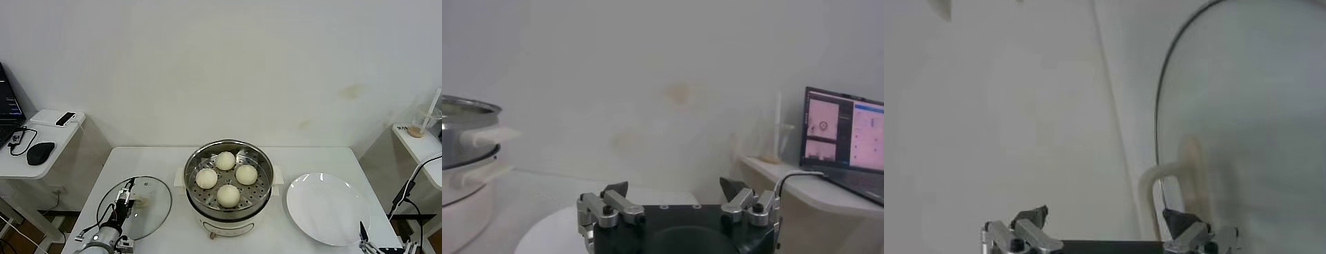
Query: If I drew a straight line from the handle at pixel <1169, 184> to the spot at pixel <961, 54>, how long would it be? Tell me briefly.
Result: Best guess: 42.1 centimetres.
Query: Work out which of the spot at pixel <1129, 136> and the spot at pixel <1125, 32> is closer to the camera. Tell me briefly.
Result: the spot at pixel <1125, 32>
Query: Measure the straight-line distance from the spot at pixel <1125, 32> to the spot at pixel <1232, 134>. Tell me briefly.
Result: Straight line: 22.9 centimetres.
